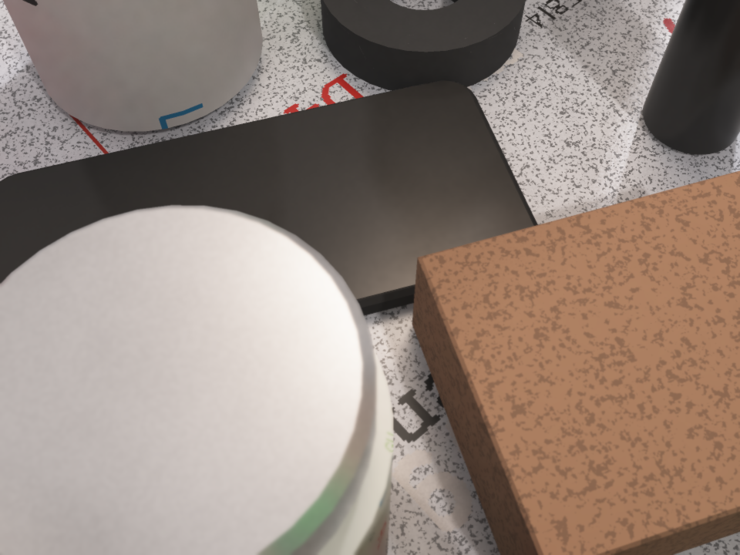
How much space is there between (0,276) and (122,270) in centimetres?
12.9

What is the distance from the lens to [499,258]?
199mm

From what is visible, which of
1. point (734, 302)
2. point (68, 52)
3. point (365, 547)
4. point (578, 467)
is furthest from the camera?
point (68, 52)

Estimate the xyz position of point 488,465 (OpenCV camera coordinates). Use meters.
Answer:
(0.027, 0.042, 0.185)

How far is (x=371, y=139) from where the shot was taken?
10.03 inches

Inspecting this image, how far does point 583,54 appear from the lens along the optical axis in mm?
285

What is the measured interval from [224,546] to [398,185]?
0.161 m

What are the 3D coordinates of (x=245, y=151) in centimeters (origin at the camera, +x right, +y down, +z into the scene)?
(-3.8, -3.9, 25.3)

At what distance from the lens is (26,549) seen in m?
0.099

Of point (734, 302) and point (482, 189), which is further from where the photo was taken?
point (482, 189)

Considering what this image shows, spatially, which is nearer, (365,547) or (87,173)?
(365,547)

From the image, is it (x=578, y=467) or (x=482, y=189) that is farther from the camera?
(x=482, y=189)

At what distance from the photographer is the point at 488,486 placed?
0.624 ft

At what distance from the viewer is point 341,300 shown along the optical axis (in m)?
0.117

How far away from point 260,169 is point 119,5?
60 millimetres

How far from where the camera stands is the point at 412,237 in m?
0.236

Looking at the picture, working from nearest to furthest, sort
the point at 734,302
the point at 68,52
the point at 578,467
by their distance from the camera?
the point at 578,467
the point at 734,302
the point at 68,52

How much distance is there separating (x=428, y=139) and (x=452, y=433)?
0.093 metres

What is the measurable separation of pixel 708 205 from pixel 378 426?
0.124 m

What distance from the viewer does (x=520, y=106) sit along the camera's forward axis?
272mm

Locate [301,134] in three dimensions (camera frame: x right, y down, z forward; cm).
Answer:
(-2.1, -4.5, 25.6)

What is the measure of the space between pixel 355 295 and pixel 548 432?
0.071 meters

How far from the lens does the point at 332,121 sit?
25.9 centimetres
